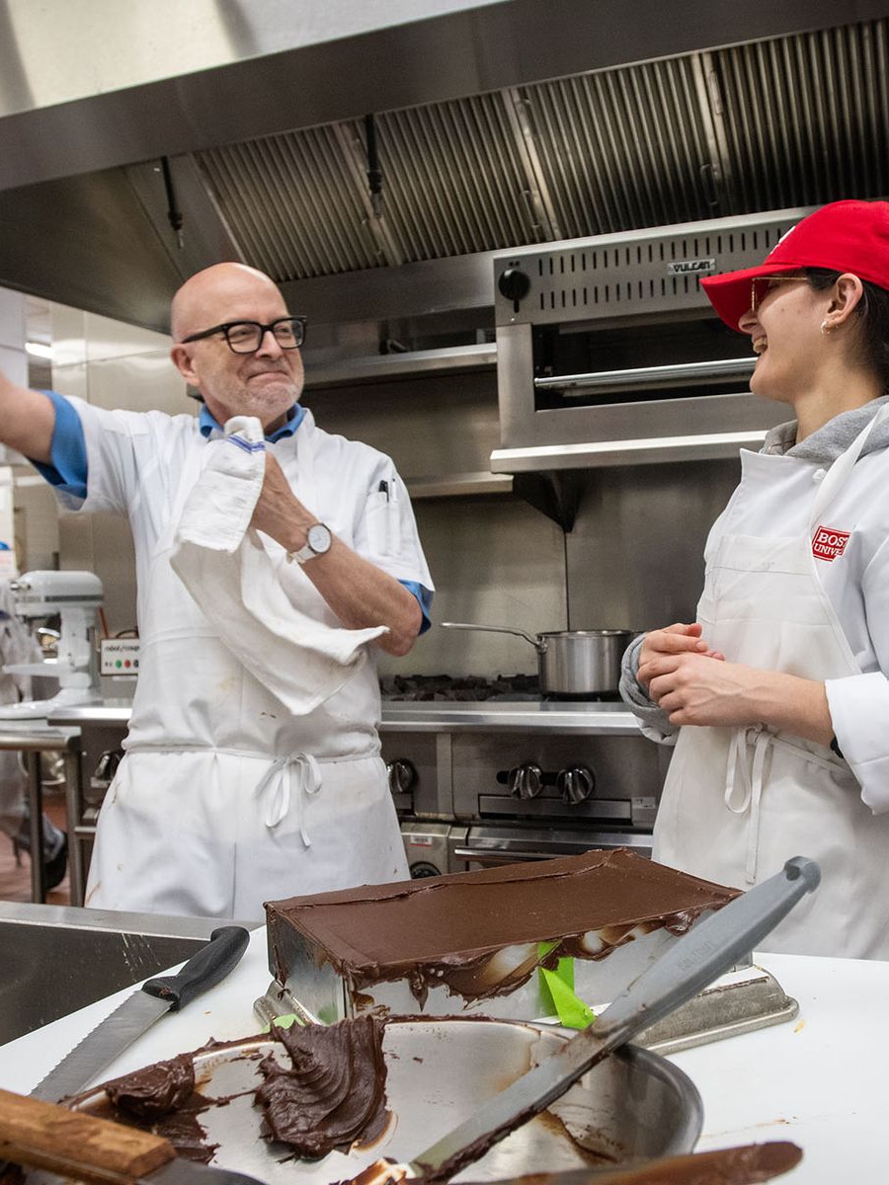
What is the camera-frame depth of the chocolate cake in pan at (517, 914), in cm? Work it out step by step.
Edges: (270, 965), (741, 892)
Actual size across the view ≈ 37.4 cm
Size in pixels = sqrt((741 - 270)^2 + (965 - 892)^2) = 477 px
Focal length ≈ 1080 px
Distance from the camera = focal length * actual size / size in pixels = 1080 * 37.4 / 477 = 84.7 cm
